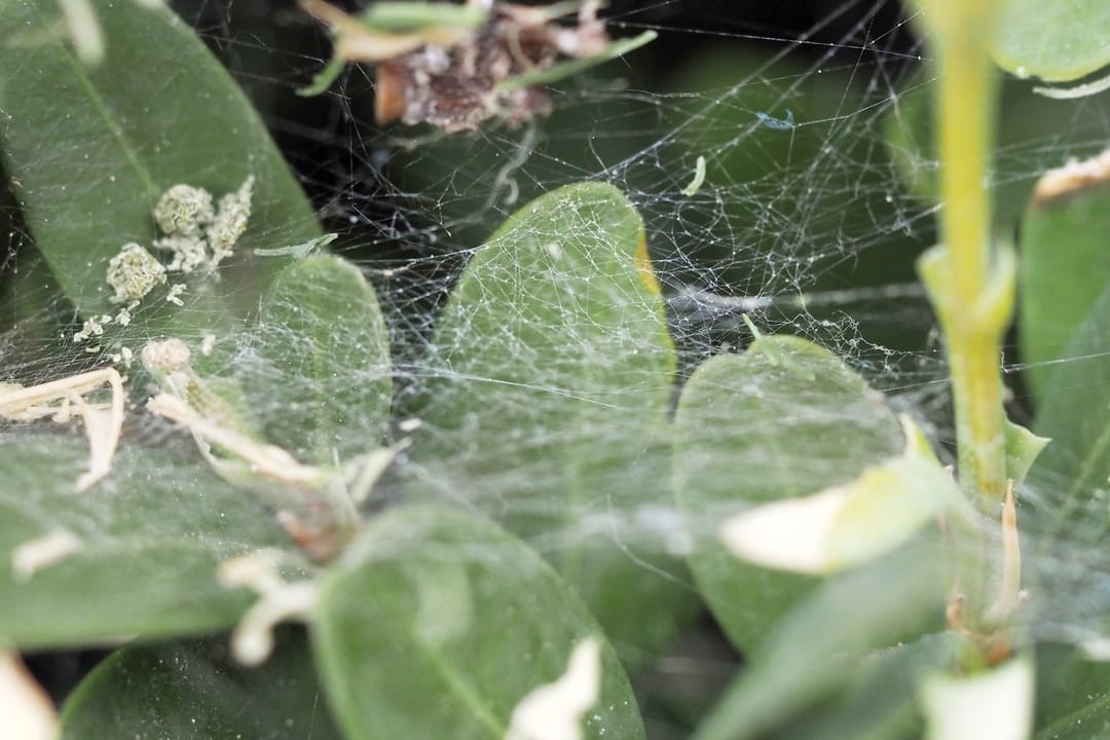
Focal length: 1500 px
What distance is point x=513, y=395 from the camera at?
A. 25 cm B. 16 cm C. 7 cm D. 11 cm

C.

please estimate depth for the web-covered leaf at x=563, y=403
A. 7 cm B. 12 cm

A.

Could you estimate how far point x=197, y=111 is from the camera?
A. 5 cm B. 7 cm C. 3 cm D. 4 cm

B.

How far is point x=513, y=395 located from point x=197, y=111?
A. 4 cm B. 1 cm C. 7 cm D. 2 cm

D.

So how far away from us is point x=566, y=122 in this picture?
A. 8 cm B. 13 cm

A.

